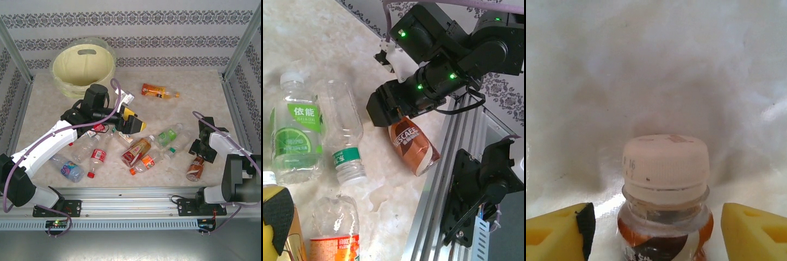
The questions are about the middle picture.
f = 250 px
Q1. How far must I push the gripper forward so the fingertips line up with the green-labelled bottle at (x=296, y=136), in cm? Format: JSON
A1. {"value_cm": 19.9}

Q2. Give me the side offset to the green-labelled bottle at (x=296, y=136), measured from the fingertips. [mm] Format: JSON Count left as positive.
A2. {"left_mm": 152}

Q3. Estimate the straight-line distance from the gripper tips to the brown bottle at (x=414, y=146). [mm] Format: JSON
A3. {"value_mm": 345}

